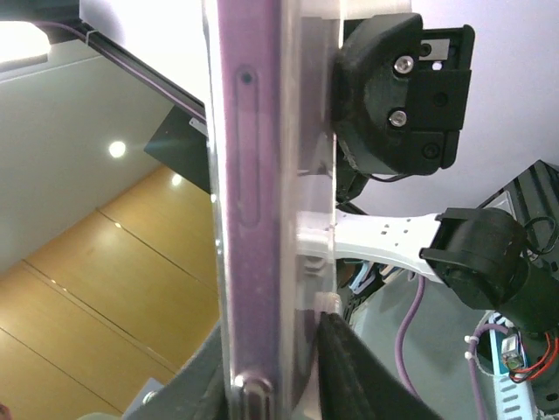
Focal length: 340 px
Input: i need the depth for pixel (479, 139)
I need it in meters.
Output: Looks like 0.58 meters.
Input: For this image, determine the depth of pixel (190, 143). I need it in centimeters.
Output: Roughly 91 centimeters from the viewpoint.
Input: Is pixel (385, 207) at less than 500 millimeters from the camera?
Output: no
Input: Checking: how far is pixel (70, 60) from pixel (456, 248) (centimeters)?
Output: Close to 322 centimeters.
